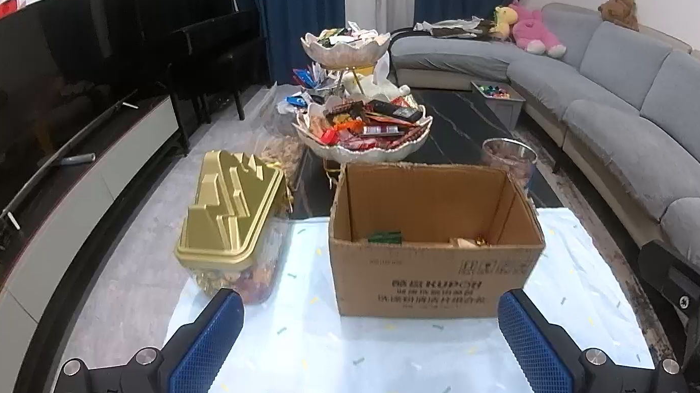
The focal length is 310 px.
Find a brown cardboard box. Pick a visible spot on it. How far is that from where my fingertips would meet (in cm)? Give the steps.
Where the fingertips would meet: pixel (370, 283), depth ≈ 13.1 cm
Brown cardboard box: pixel (420, 278), depth ≈ 33.1 cm
Ahead = object depth - fingertip depth = 33.1 - 13.1 = 20.0 cm
Right of the fingertips ≈ 5.5 cm
Down from the fingertips ≈ 4.7 cm
Distance = √(ahead² + right² + down²) = √(20.0² + 5.5² + 4.7²) = 21.3 cm
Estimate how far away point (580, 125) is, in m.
1.062
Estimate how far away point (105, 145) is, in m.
0.968
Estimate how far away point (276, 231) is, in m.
0.464
